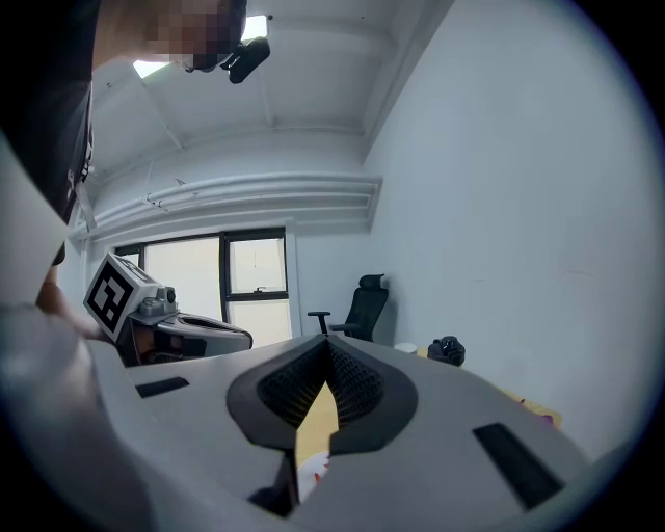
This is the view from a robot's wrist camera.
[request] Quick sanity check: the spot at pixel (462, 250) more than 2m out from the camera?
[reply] No
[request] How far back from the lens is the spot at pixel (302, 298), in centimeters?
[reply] 176.9cm
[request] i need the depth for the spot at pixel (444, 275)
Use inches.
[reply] 33.2in
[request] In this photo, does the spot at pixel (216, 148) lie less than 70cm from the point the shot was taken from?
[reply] No
